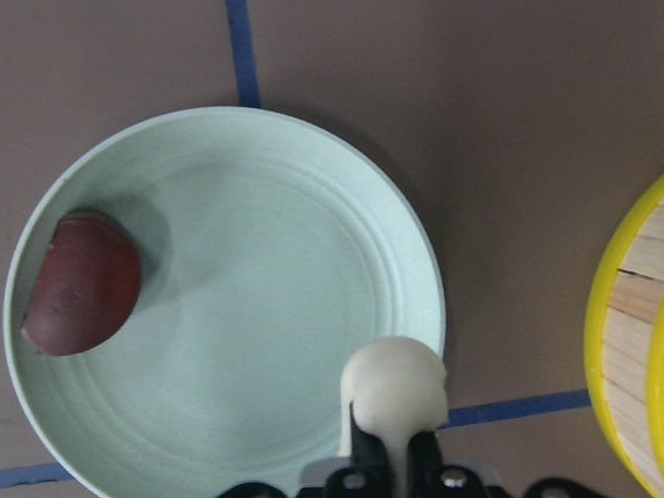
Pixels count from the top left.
How far away from the viewer does the spot at x=38, y=182 sit, in cm? Leave out the unit.
Answer:
26.6
Tell me if the spot at x=141, y=330 is beyond 45 cm from the camera.
Answer:
no
If you stretched a string from the spot at x=4, y=382 straight to the spot at x=169, y=477, how long would it be, in cm? Leave out the unit.
Answer:
9.6
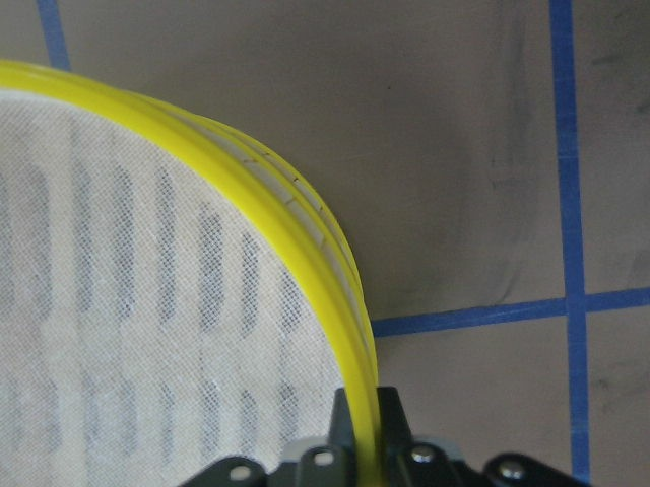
How far away from the viewer does the spot at x=501, y=283 sit, in cm? Leave out the unit.
Answer:
24.3
Tell me if the spot at x=432, y=258 is beyond 10 cm from the camera.
Answer:
yes
If you stretched a string from the spot at x=501, y=283 straight to the spot at x=566, y=393, how long would it be, in cm? Leave out the unit.
Answer:
7.3
